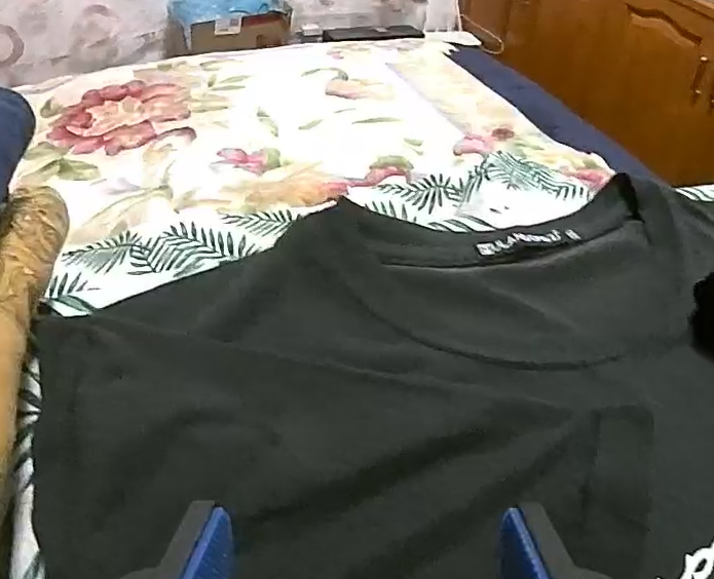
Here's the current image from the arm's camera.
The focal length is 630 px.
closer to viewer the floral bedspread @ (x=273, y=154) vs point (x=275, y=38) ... The floral bedspread @ (x=273, y=154)
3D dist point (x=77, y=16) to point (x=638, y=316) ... 1920 mm
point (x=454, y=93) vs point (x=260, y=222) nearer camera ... Point (x=260, y=222)
